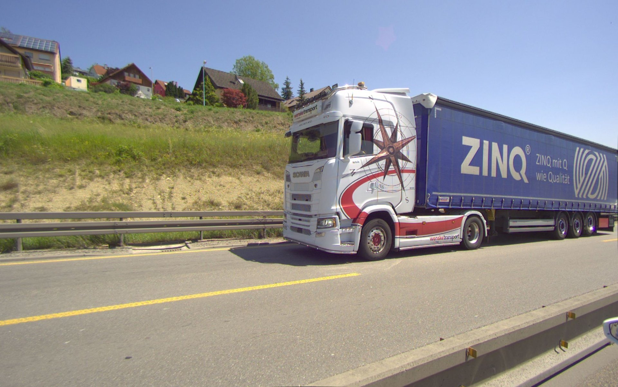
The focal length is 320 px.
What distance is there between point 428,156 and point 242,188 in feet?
30.9

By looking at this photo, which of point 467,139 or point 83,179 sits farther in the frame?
point 83,179

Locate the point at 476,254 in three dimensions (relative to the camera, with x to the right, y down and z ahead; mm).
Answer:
(4260, 1446, 8151)

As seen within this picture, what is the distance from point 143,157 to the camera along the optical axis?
47.2 ft

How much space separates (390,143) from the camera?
302 inches

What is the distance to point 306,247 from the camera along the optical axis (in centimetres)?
875

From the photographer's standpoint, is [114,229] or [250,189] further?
[250,189]

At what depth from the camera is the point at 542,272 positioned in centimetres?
642

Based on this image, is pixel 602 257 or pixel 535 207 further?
pixel 535 207

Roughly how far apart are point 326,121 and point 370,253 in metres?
3.41

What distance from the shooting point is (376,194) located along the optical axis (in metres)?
7.41

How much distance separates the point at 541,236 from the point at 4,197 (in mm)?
19122

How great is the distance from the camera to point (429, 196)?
28.1 feet

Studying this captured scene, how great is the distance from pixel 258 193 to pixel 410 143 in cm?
901

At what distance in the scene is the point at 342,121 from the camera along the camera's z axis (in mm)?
7422

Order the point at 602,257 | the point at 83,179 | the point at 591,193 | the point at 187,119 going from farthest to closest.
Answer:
the point at 187,119 → the point at 591,193 → the point at 83,179 → the point at 602,257

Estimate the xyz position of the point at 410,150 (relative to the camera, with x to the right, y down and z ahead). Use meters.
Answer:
(2.48, -1.10, 7.93)

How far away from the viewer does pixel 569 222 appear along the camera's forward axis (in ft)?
42.8

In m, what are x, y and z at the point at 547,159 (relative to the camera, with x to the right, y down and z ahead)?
(8.64, -1.28, 11.62)

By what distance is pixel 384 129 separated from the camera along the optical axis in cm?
770

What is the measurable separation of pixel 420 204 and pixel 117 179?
458 inches

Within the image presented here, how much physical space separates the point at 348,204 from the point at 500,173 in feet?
19.6

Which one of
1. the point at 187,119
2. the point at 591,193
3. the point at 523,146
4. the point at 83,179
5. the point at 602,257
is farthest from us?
the point at 187,119
